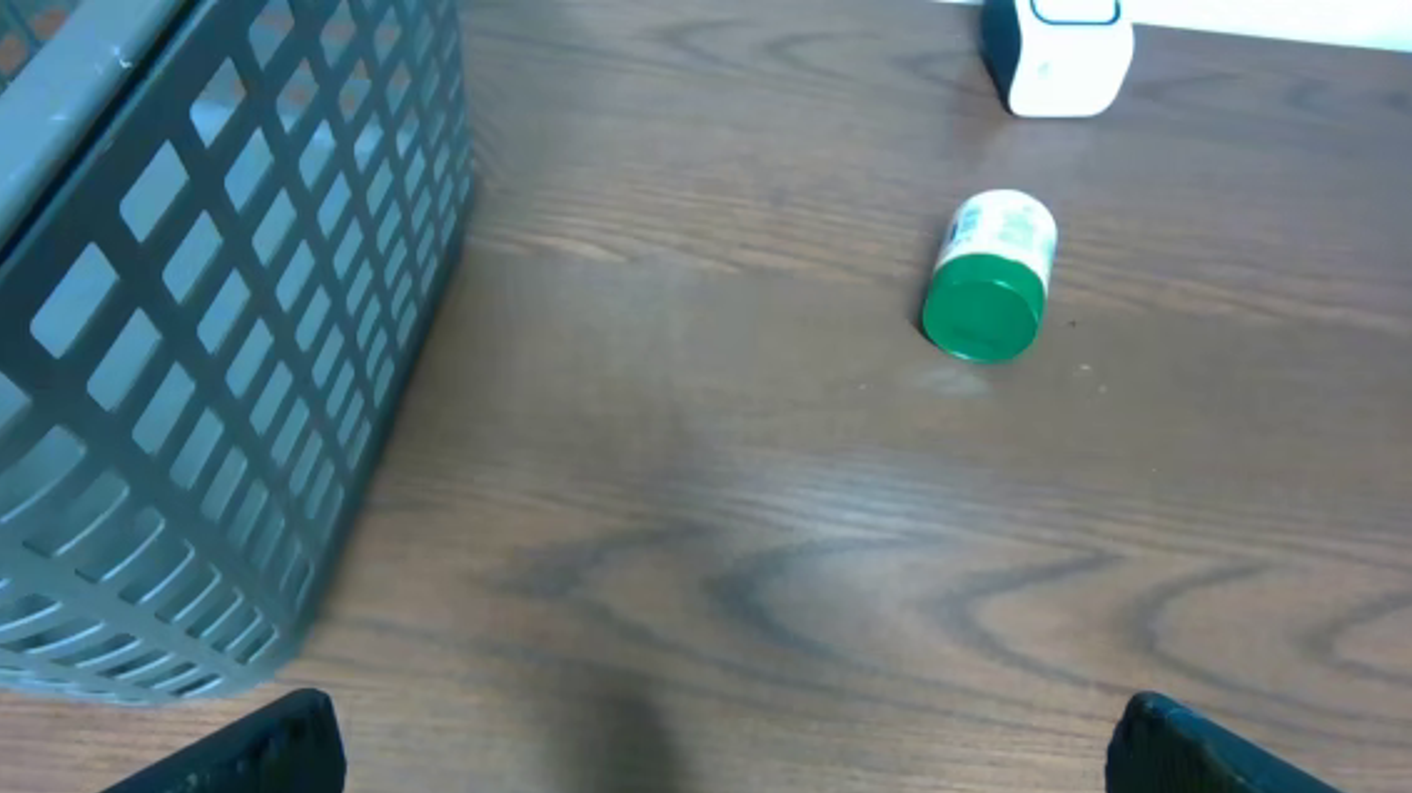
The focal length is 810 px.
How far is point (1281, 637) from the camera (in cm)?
42.2
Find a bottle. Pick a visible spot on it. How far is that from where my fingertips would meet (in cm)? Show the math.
Where the fingertips would meet: at (712, 736), depth ≈ 9.5 cm
Bottle: at (994, 265), depth ≈ 45.0 cm
Ahead = object depth − fingertip depth = 45.0 − 9.5 = 35.5 cm
Right of the fingertips ≈ 15.3 cm
Down from the fingertips ≈ -13.6 cm
Total distance = √(ahead² + right² + down²) = √(35.5² + 15.3² + (-13.6)²) = 41.0 cm
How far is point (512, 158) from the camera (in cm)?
55.0
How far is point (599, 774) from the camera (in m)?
0.358
